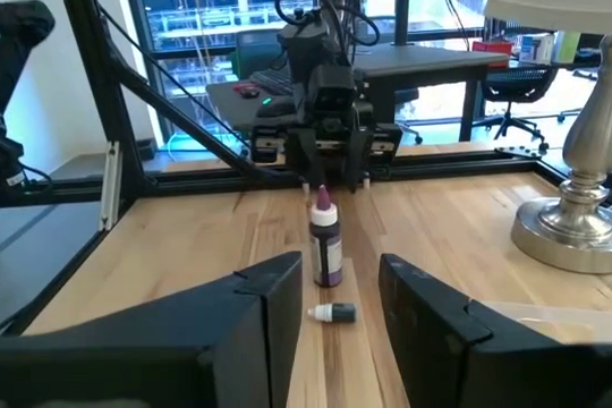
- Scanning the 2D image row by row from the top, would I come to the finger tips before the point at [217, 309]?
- Yes.
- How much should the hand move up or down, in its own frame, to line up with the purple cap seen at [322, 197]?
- Down 0.068 metres.
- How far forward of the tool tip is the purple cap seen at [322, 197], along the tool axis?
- 0.259 metres.
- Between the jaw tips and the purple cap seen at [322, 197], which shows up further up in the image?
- The purple cap seen at [322, 197].
